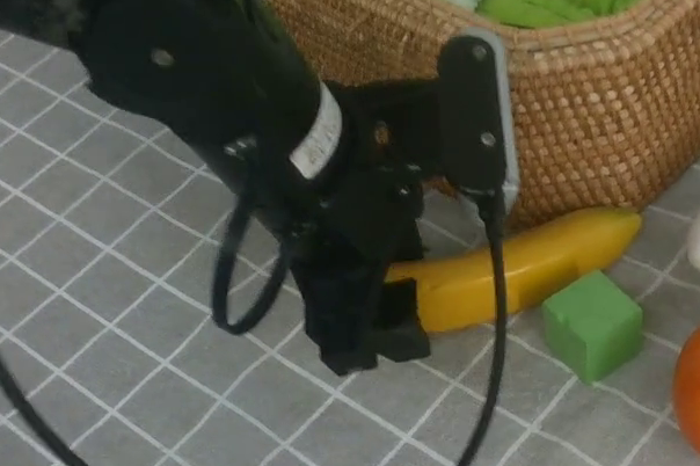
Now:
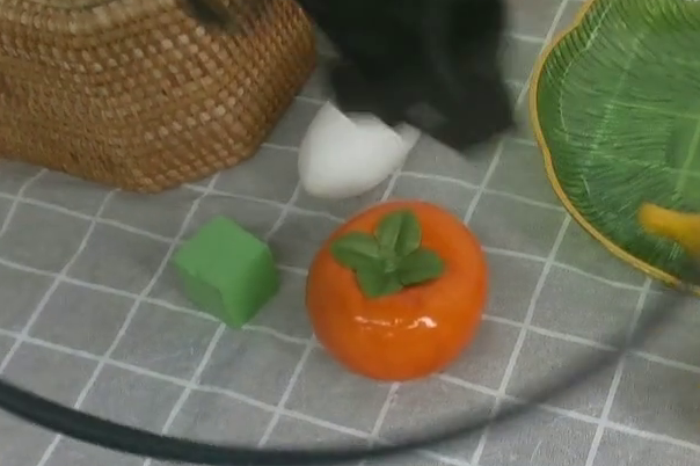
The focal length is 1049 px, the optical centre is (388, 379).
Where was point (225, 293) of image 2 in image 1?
[589, 347]
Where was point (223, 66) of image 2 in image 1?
[638, 126]
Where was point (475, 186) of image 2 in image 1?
out of view
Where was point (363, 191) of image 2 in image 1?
out of view
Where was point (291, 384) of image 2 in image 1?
[633, 453]
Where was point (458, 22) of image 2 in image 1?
moved
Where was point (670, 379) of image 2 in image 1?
out of view
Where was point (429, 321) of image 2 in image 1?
out of view
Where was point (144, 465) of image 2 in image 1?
out of view
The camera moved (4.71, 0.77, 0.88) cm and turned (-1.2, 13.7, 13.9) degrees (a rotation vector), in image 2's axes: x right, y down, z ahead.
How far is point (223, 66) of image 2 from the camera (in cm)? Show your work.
Same point in image 1: (638, 126)
Lens distortion: small
Corrected for the turn = (638, 126) rotated by (1.2, -13.7, -13.9) degrees = (317, 86)
Disparity in x = 317 - 223 = 94 px
Pixels from centre = 317 - 388 = -71 px
Depth = (focal length · move right - pixels from centre · move ahead) / disparity = (1049 · 4.71 - (-71) · 0.88) / 94 = (4940.79 - (-62.48)) / 94 = 5003.27 / 94 = 53.2 cm
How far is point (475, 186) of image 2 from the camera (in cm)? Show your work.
Same point in image 1: out of view, so can't triangulate
Depth by eye ≈ 55.9 cm
